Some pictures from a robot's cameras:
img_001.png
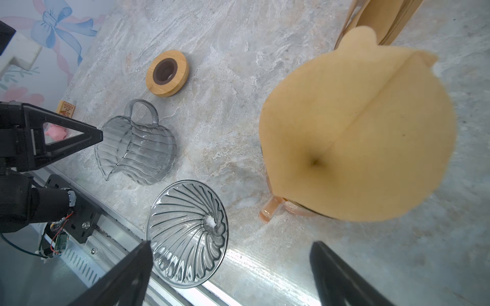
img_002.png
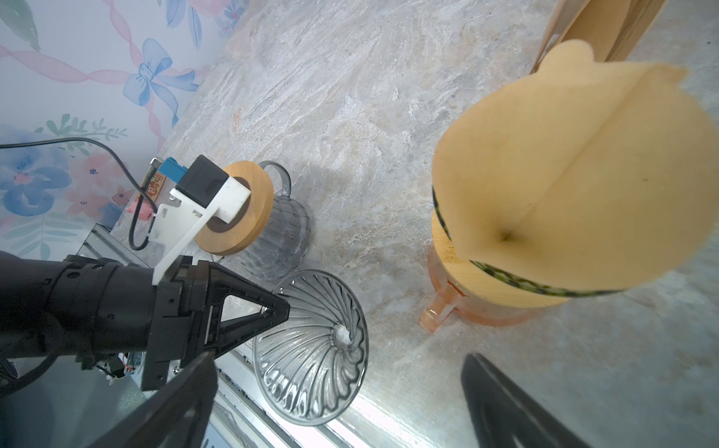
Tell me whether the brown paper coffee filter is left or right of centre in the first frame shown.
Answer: Right.
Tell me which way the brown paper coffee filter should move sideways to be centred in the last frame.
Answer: Left.
